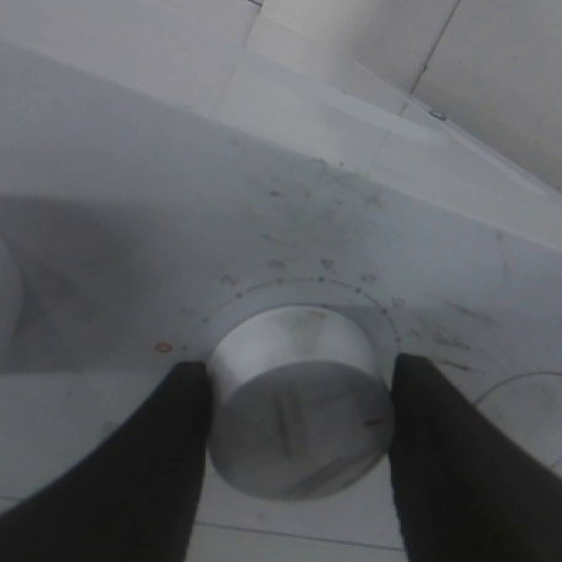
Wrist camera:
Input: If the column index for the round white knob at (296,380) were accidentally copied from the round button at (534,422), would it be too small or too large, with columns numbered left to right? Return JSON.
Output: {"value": "too large"}
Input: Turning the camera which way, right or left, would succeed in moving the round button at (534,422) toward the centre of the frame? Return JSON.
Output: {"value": "right"}
